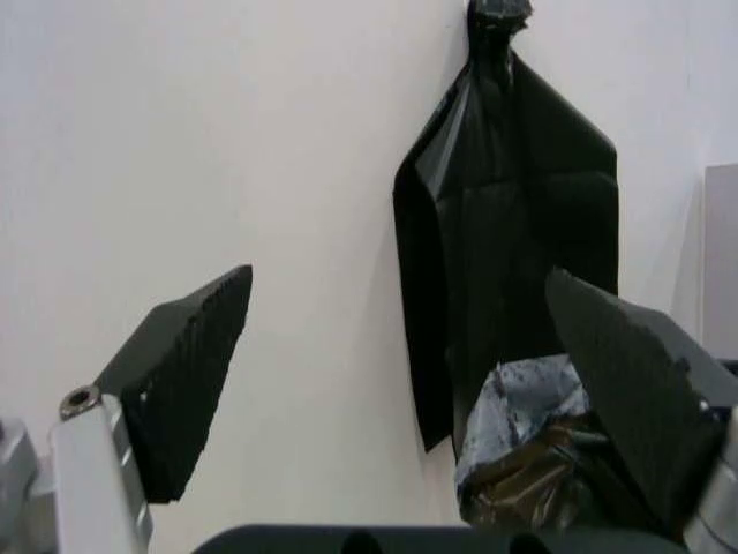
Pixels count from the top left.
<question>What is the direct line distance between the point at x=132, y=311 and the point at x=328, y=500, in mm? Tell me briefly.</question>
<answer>The Euclidean distance from the point at x=132, y=311 to the point at x=328, y=500 measures 257 mm.</answer>
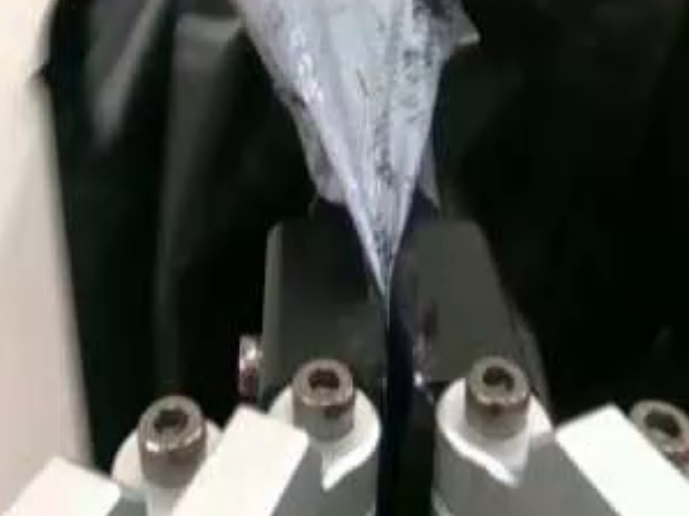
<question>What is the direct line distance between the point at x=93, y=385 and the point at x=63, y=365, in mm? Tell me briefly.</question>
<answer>The Euclidean distance from the point at x=93, y=385 to the point at x=63, y=365 measures 15 mm.</answer>
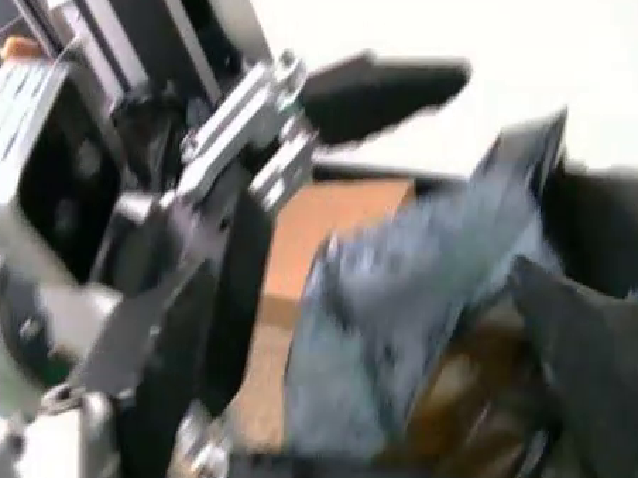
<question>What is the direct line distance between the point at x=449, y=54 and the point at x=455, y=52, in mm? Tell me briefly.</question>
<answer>The Euclidean distance from the point at x=449, y=54 to the point at x=455, y=52 measures 7 mm.</answer>
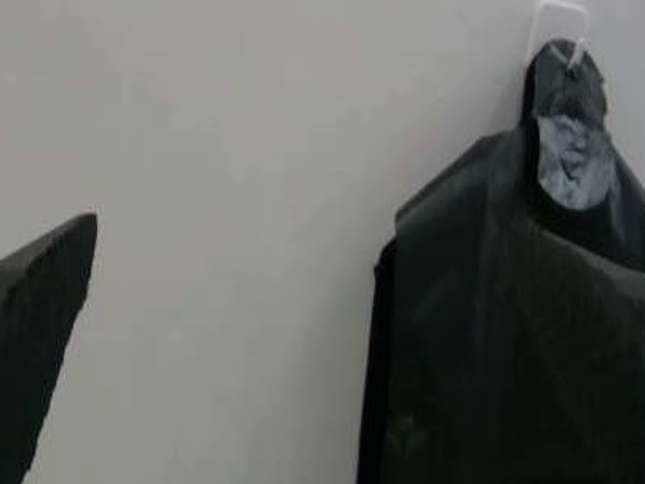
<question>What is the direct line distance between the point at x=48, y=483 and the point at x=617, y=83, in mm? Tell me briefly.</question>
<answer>The Euclidean distance from the point at x=48, y=483 to the point at x=617, y=83 measures 617 mm.</answer>
